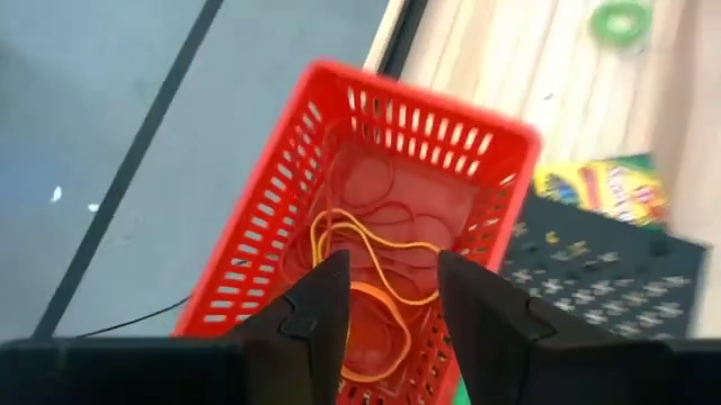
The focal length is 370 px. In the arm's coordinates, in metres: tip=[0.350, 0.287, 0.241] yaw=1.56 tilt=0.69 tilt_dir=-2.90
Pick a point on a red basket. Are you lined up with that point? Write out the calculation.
Red basket: at (464, 151)
Spot straight below the gripper: (418, 294)
Error right in the image ≈ 0.028 m
Error up in the image ≈ 0.068 m
Image right, in the arm's axes = (cos(yaw), sin(yaw)) = (cos(1.56), sin(1.56)) = (0.011, 1.000)
Image up, in the arm's axes = (-sin(yaw), cos(yaw)) = (-1.000, 0.011)
Move = error right * image right + error up * image up = 0.028 * (0.011, 1.000) + 0.068 * (-1.000, 0.011) = (-0.068, 0.029) m
New position = tip + move = (0.350, 0.287) + (-0.068, 0.029) = (0.282, 0.316) m
Distance to move = sqrt((-0.068)^2 + 0.029^2) = 0.074 m
Lined up (within 0.02 m)? 0.074 >= 0.02, so no
